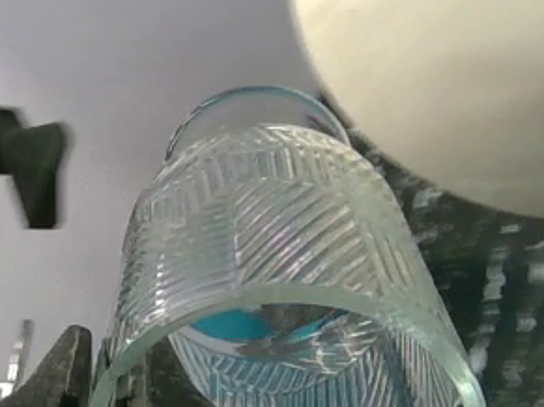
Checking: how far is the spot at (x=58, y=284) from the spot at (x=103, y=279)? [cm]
5.3 cm.
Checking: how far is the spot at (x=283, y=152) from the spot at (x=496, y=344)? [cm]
40.1 cm.
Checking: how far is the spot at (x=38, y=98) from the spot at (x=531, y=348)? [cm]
56.2 cm.
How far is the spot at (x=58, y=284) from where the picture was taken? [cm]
82.8 cm.
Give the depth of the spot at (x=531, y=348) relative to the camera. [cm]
49.2 cm.
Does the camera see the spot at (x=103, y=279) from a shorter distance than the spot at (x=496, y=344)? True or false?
False.
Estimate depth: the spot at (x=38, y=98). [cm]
79.7 cm.
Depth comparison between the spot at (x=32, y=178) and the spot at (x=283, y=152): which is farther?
The spot at (x=32, y=178).
